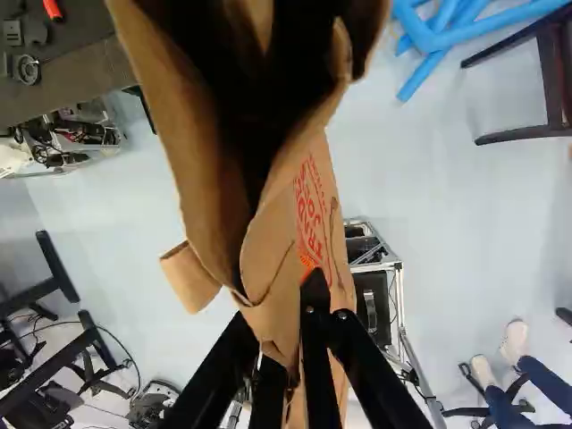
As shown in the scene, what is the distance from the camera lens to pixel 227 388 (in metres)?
0.10

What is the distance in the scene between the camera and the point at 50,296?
68.11 inches

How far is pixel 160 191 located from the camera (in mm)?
1322

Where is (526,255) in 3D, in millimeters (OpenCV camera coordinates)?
(1310, 181, 1186)

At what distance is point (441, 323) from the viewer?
1.36 meters

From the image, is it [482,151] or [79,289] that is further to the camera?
[79,289]

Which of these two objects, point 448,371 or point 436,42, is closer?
point 436,42

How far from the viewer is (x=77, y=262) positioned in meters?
1.58

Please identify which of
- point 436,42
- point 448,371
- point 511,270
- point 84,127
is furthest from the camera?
point 448,371

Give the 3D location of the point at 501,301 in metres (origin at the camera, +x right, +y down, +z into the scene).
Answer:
(1.257, 0.478, 1.281)

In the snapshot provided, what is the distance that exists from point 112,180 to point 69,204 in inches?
16.88

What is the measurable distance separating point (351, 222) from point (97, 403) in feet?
10.32

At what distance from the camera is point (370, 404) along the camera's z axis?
94 millimetres

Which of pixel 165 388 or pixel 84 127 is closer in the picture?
pixel 84 127

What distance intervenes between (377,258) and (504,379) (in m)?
1.70

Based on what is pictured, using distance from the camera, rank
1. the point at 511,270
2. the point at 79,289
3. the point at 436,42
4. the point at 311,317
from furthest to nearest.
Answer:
1. the point at 79,289
2. the point at 511,270
3. the point at 436,42
4. the point at 311,317

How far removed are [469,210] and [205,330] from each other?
1.90 metres

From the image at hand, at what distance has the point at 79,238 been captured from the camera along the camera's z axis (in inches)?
59.46

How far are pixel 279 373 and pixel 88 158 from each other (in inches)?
67.92

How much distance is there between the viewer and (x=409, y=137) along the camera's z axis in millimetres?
1073

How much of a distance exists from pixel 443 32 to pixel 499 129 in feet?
1.79

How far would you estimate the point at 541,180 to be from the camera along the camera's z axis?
1068mm

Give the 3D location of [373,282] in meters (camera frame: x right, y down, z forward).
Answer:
(0.270, 0.207, 0.740)
